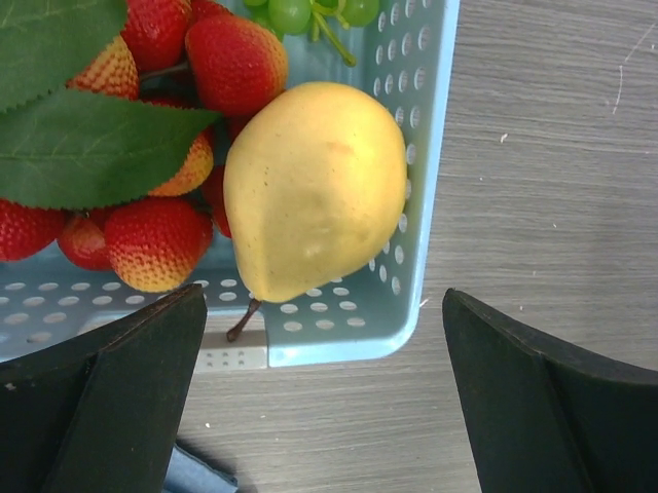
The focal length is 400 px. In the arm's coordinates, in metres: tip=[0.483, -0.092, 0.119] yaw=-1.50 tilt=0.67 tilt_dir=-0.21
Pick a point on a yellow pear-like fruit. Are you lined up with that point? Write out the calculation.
Yellow pear-like fruit: at (314, 190)
Going straight down, the gripper lands at: (319, 287)
Error right in the picture ≈ -0.005 m
Error up in the picture ≈ 0.039 m
Picture right, in the arm's axes = (cos(yaw), sin(yaw)) = (cos(-1.50), sin(-1.50)) = (0.071, -0.997)
Picture up, in the arm's axes = (-sin(yaw), cos(yaw)) = (0.997, 0.071)
Move = error right × picture right + error up × picture up = -0.005 × (0.071, -0.997) + 0.039 × (0.997, 0.071) = (0.039, 0.008) m
Goal = tip + move = (0.483, -0.092) + (0.039, 0.008) = (0.522, -0.084) m
Length of the move = √(0.039² + 0.008²) = 0.040 m
Lined up (within 0.02 m)? 0.040 ≥ 0.02, so no
